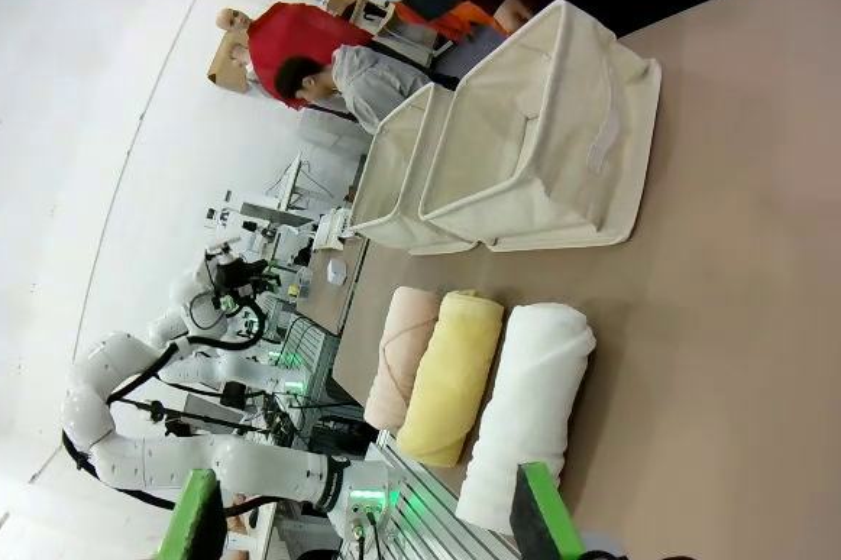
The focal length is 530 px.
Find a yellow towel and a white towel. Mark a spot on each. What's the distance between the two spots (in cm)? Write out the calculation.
Yellow towel: pixel (453, 369), depth ≈ 61.5 cm
White towel: pixel (549, 340), depth ≈ 44.2 cm
Offset in the image plane ≈ 6.9 cm
Depth offset = 61.5 − 44.2 = 17.3 cm
Distance = √(offset in the image plane² + depth offset²) = √(6.9² + 17.3²) = 18.6 cm
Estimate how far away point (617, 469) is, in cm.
40.8
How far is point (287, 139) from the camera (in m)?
4.470
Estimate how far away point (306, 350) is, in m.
2.446
